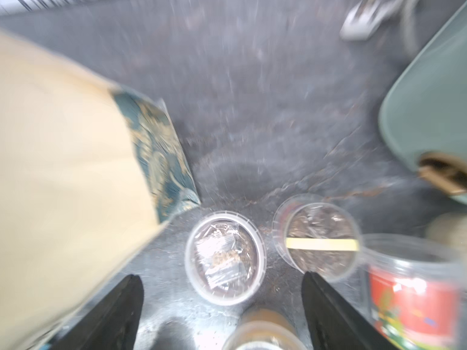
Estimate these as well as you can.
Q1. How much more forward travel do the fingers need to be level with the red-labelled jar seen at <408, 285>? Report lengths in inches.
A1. About 1.3 inches

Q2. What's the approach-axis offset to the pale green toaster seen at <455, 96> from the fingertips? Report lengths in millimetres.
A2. About 74 millimetres

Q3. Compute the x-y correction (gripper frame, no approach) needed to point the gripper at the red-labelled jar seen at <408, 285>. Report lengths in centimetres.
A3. Right by 13.2 centimetres, down by 4.7 centimetres

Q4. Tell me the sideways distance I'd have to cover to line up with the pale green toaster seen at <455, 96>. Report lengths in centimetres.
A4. Right by 14.9 centimetres

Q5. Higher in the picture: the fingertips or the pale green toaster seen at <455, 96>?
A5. The pale green toaster seen at <455, 96>

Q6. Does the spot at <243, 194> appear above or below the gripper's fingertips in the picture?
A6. Above

